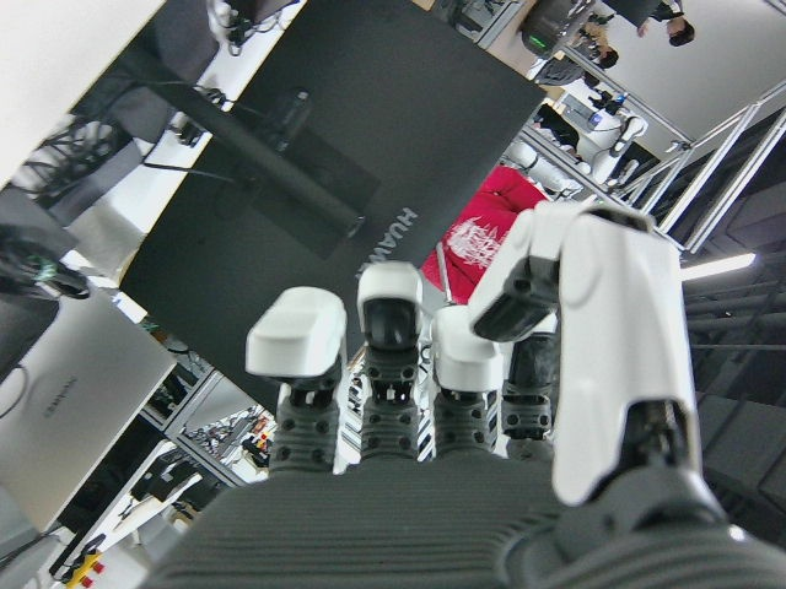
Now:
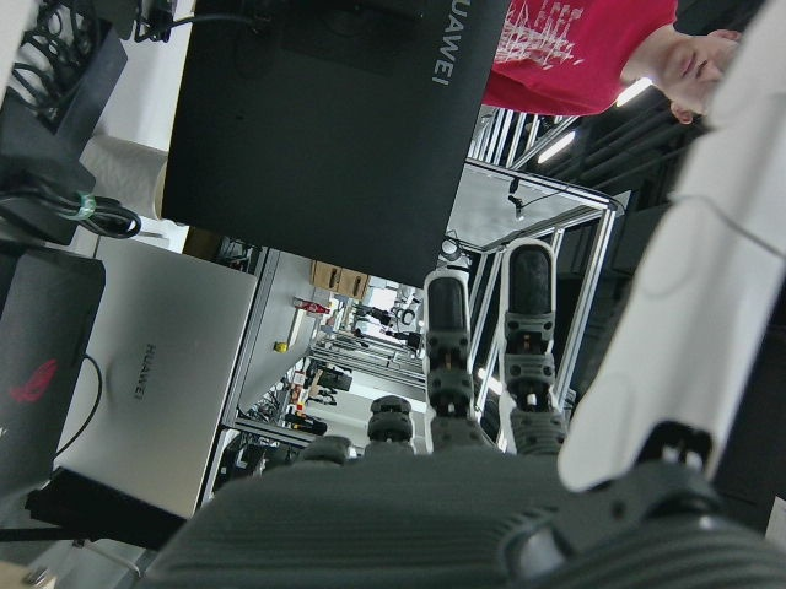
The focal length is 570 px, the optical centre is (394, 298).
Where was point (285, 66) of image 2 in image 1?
[249, 217]
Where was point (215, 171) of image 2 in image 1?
[168, 272]
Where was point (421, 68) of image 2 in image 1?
[350, 261]
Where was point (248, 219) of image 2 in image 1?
[177, 318]
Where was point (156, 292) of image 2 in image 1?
[96, 338]
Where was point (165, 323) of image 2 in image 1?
[91, 365]
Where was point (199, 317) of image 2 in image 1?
[118, 373]
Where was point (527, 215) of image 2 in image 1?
hidden
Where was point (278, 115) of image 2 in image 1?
[229, 251]
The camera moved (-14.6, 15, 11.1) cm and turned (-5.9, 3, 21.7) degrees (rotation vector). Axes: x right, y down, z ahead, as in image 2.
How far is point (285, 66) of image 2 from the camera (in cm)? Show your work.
In image 1: (249, 217)
Lens distortion: small
With the camera's turn undone = (249, 217) rotated by (5.9, -3, -21.7) degrees = (183, 223)
Disparity in y = 223 - 66 = 157 px
Pixels from centre = 223 - 298 = -75 px
Depth = (focal length × move down - pixels from centre × move ahead) / disparity = (570 × 15 - (-75) × 11.1) / 157 = (8550 - (-832.5)) / 157 = 9382.5 / 157 = 59.8 cm
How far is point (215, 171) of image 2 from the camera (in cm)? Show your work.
In image 1: (168, 272)
Lens distortion: small
With the camera's turn undone = (168, 272) rotated by (5.9, -3, -21.7) degrees = (128, 307)
Disparity in y = 307 - 171 = 136 px
Pixels from centre = 307 - 298 = 9 px
Depth = (focal length × move down - pixels from centre × move ahead) / disparity = (570 × 15 - 9 × 11.1) / 136 = (8550 - 99.9) / 136 = 8450.1 / 136 = 62.1 cm
